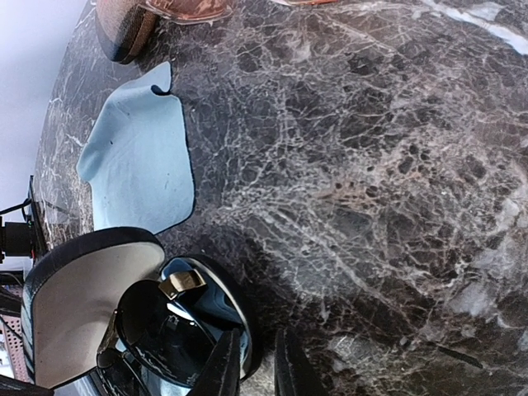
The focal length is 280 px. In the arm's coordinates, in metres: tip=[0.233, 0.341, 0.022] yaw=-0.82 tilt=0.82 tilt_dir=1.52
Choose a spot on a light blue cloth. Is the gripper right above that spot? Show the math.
Light blue cloth: at (134, 164)
Going straight down, the gripper lands at: (277, 331)
Error right in the picture ≈ -0.110 m
Error up in the picture ≈ 0.083 m
Picture right, in the arm's axes = (cos(yaw), sin(yaw)) = (cos(-0.82), sin(-0.82)) = (0.682, -0.731)
Picture up, in the arm's axes = (-sin(yaw), cos(yaw)) = (0.731, 0.682)
Move = error right · picture right + error up · picture up = -0.110 · (0.682, -0.731) + 0.083 · (0.731, 0.682) = (-0.014, 0.137) m
Target = tip + move = (0.233, 0.341) + (-0.014, 0.137) = (0.219, 0.478) m
Distance to move = √((-0.014)² + 0.137²) = 0.138 m
Lined up (within 0.02 m)? 0.138 ≥ 0.02, so no
